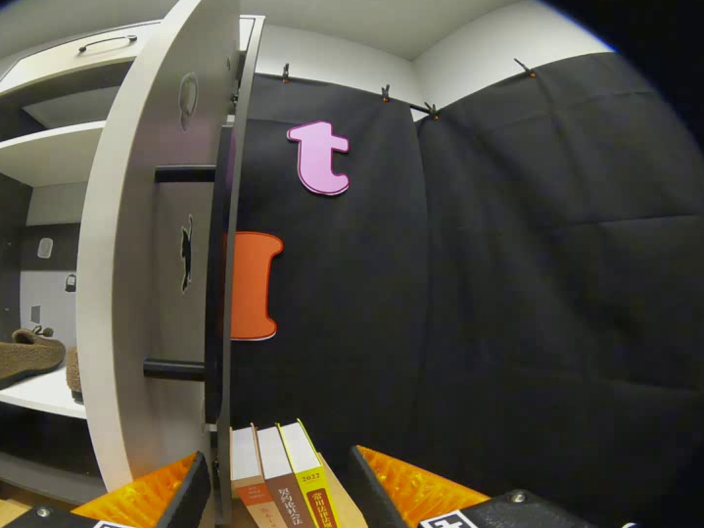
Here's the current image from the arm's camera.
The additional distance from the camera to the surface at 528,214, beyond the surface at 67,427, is 40.2 cm.
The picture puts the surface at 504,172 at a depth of 84.8 cm.
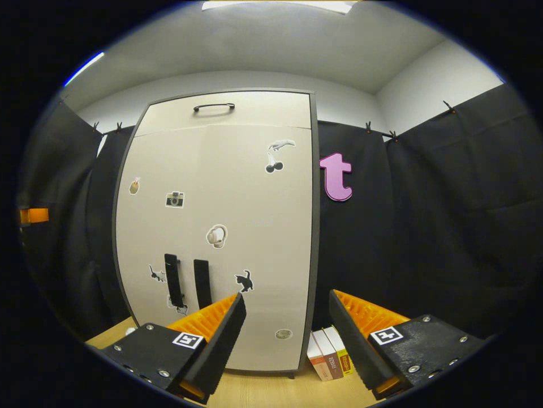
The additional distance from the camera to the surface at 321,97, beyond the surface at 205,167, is 146.1 cm.
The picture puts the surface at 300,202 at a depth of 35.8 cm.
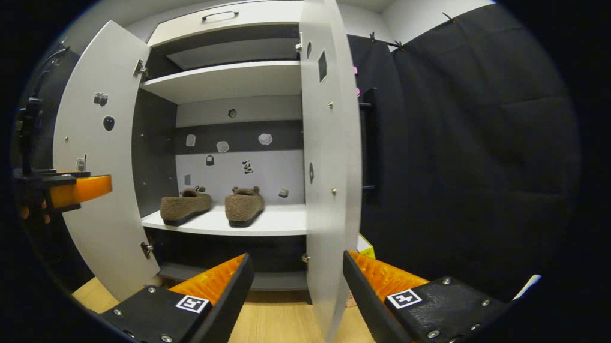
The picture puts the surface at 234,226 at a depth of 45.3 cm.
